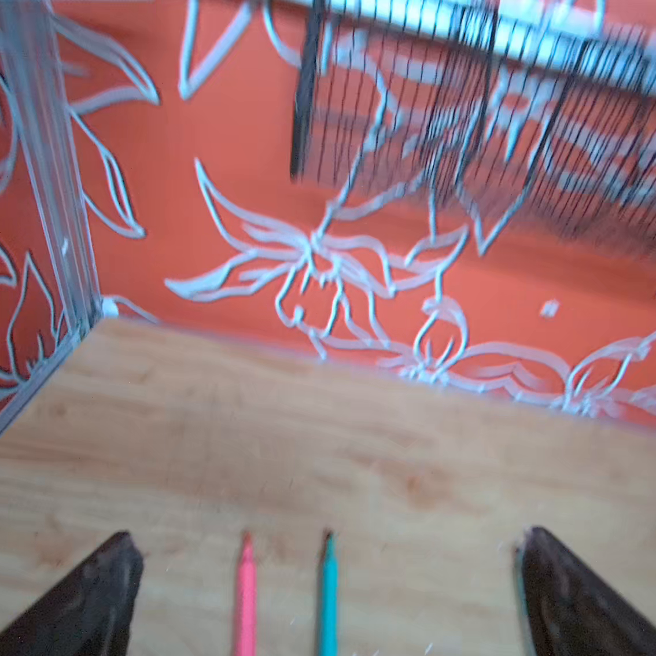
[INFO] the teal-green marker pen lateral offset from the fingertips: Right: 5 mm.
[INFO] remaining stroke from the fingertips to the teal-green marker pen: 104 mm.
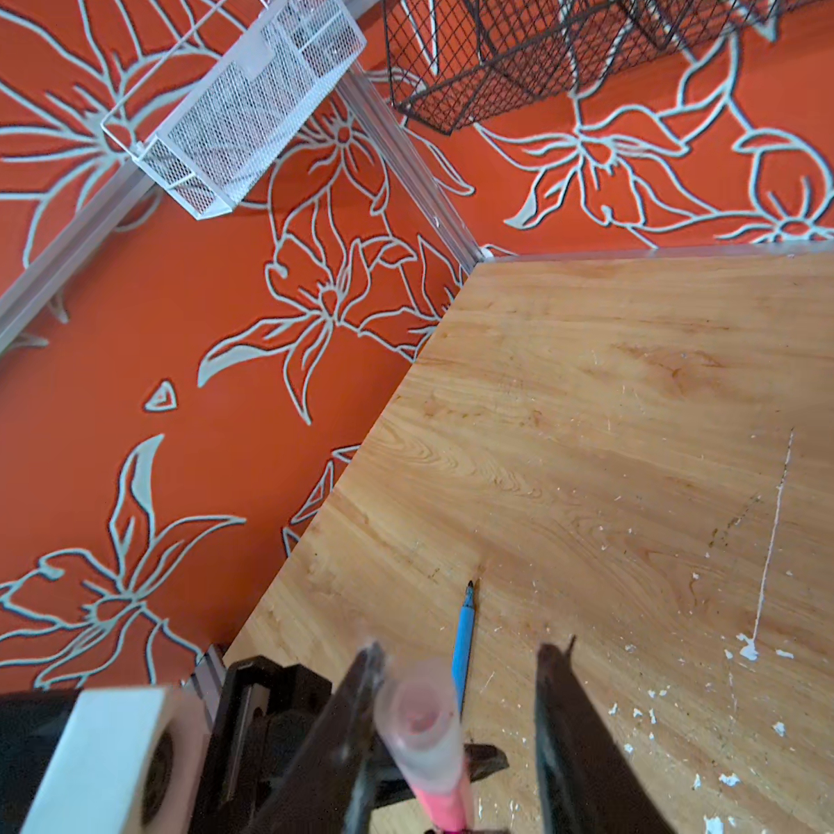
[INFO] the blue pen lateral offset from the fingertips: Right: 13 mm.
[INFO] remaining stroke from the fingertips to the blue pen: 266 mm.
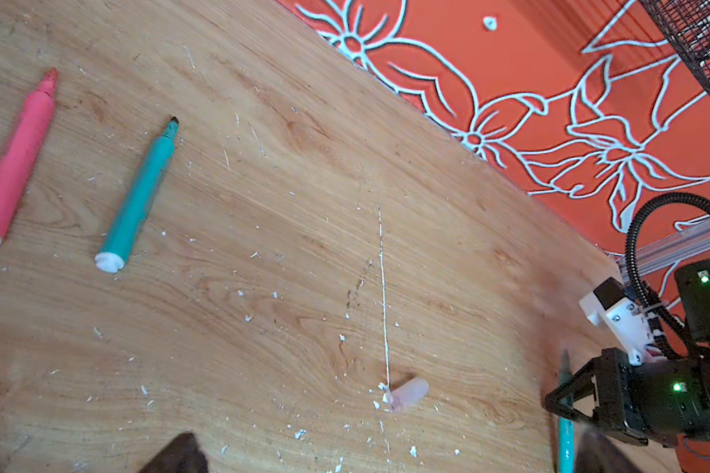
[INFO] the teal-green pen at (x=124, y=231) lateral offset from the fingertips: Left: 156 mm.
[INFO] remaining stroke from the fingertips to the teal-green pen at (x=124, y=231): 167 mm.
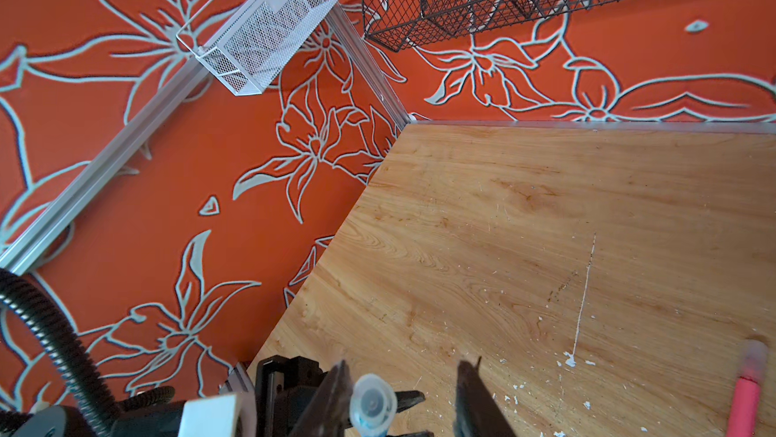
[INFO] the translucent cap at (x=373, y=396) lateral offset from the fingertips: Left: 8 mm.
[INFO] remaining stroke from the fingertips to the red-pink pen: 126 mm.
